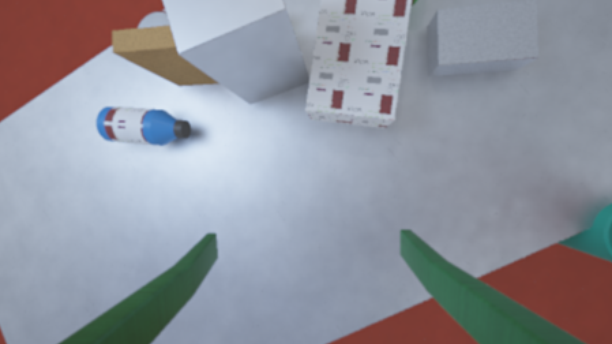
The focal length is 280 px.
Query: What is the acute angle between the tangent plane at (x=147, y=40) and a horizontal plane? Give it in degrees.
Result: 0°
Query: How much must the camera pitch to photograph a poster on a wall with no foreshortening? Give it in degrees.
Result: 83°
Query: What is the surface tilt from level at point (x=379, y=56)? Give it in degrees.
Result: 0°
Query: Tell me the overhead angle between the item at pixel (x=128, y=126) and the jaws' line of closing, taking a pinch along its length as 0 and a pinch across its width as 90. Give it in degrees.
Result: 7°
